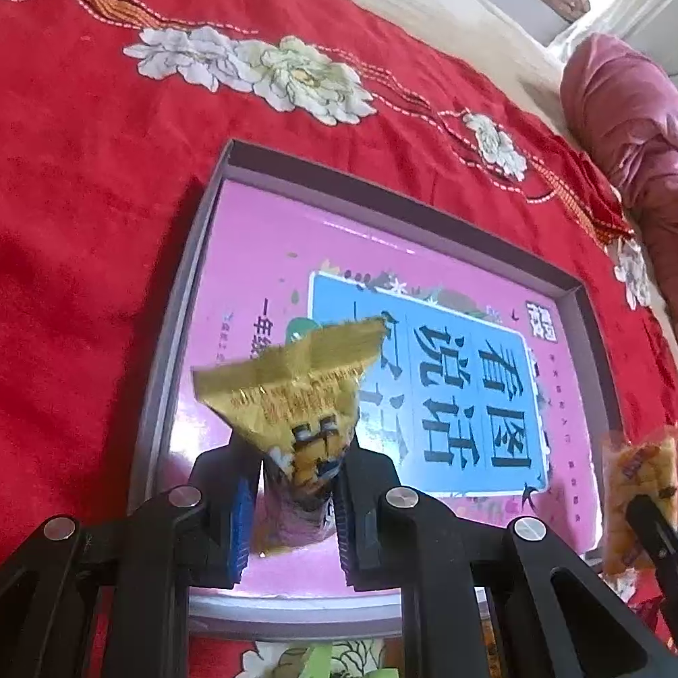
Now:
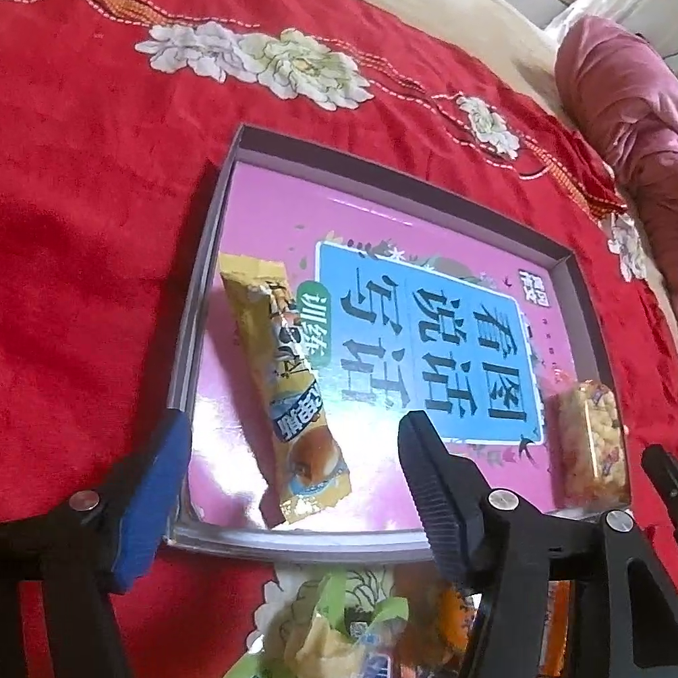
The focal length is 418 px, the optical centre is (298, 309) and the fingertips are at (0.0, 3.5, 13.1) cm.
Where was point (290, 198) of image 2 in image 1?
[282, 222]
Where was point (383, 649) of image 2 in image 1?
out of view
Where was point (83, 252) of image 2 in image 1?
[50, 284]
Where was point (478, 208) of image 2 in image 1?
[484, 234]
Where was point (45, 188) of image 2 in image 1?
[14, 209]
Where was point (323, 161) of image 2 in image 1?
[320, 181]
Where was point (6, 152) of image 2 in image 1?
out of view
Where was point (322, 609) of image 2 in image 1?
out of view
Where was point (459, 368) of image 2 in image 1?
[462, 414]
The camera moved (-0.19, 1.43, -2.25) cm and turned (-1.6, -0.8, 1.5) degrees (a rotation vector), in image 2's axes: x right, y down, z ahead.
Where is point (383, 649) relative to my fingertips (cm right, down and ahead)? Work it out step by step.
Match in image 1: out of view, so can't triangulate
Depth by eye: about 13.8 cm
Right of the camera: about 3.8 cm
Down from the camera: about 15.2 cm
Offset = (right, down, depth) - fingertips = (3.8, 15.2, 13.8) - (0.0, 3.5, 13.1) = (3.8, 11.7, 0.7) cm
Would the fingertips close on that exact spot? no
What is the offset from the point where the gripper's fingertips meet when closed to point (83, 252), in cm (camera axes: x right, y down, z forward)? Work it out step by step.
Match in image 1: (50, 284)
Lens distortion: too large to triangulate
Depth by eye: about 17.7 cm
Right of the camera: about -10.1 cm
Down from the camera: about -2.7 cm
Offset = (right, down, depth) - fingertips = (-10.1, -2.7, 17.7) - (0.0, 3.5, 13.1) = (-10.1, -6.2, 4.6) cm
Would the fingertips close on that exact spot? no
